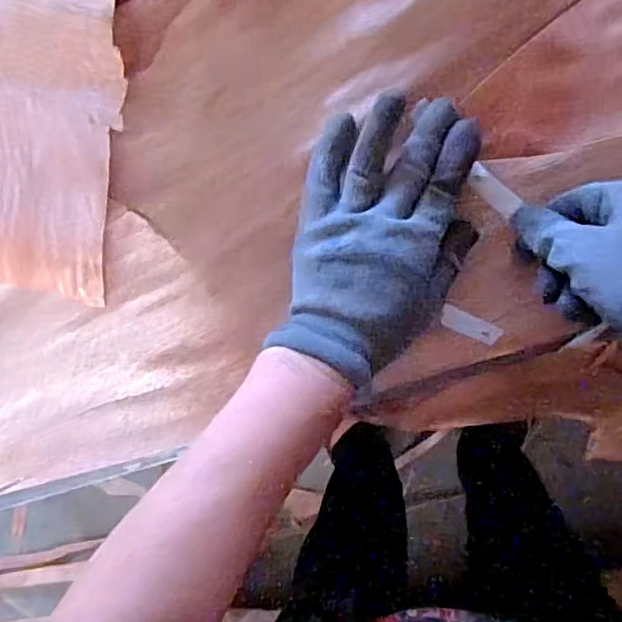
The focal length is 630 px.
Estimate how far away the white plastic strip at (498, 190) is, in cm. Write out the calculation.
Edge pixels: (470, 170), (516, 211)
Physical size ~ 3.6 cm
Apparent size = sqrt((516 - 470)**2 + (211 - 170)**2) = 62 px
Distance = focal length * physical size / apparent size = 630 * 3.6 / 62 = 36.6 cm
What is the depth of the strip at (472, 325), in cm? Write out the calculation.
Edge pixels: (441, 313), (498, 339)
Physical size ~ 4.1 cm
Apparent size = sqrt((498 - 441)**2 + (339 - 313)**2) = 63 px
Distance = focal length * physical size / apparent size = 630 * 4.1 / 63 = 41.0 cm
